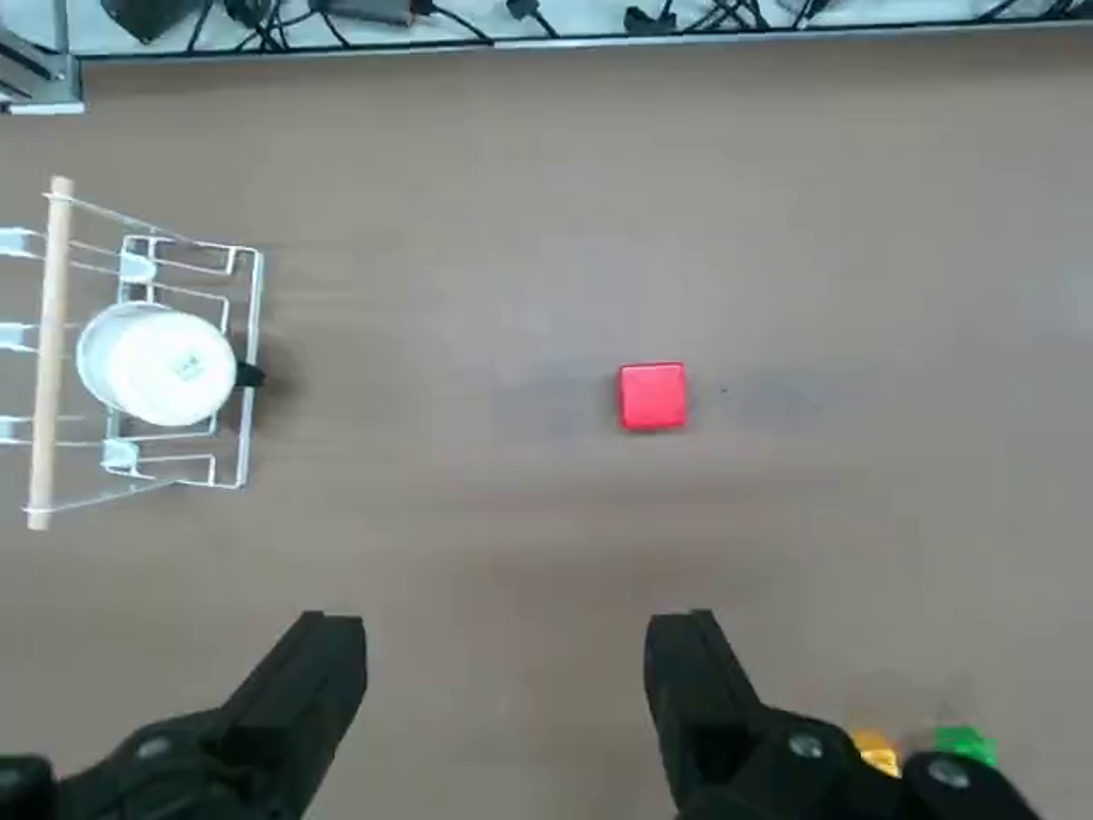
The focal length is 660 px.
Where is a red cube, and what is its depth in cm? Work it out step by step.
Pixel: (654, 385)
Edge pixels: (620, 396), (687, 396)
Span in the image = 687 - 620 = 67 px
Real span ≈ 5.2 cm
Depth = focal length × real span / span in the image = 660 × 5.2 / 67 = 51.2 cm
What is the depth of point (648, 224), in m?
0.608
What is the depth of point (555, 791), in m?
0.636
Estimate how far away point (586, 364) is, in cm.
61.6
